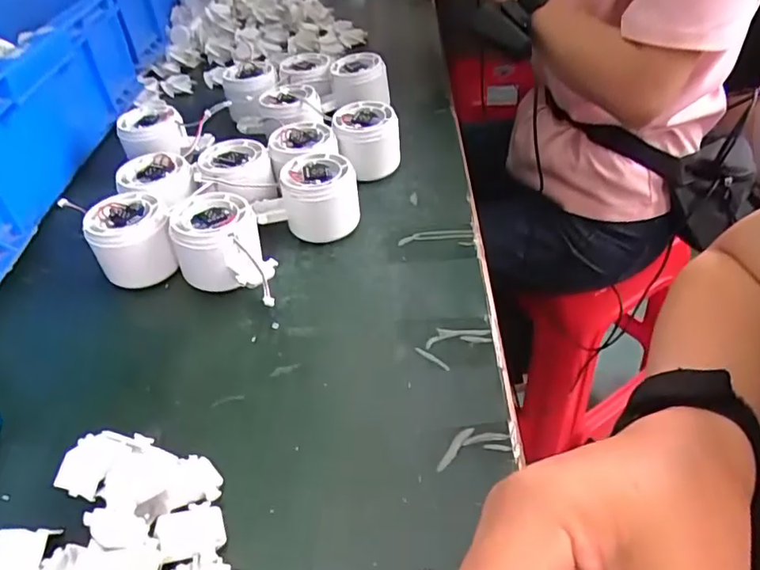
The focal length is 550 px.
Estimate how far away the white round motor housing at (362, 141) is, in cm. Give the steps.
Opposite edges: (366, 100), (366, 181)
True size ≈ 7.3 cm
Size in the image = 181 - 100 = 81 px
Distance = focal length · true size / size in the image = 550 · 7.3 / 81 = 49.6 cm
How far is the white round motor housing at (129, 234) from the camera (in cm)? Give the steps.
Opposite edges: (129, 192), (130, 289)
True size ≈ 7.2 cm
Size in the image = √((130 - 129)² + (289 - 192)²) = 97 px
Distance = focal length · true size / size in the image = 550 · 7.2 / 97 = 40.8 cm
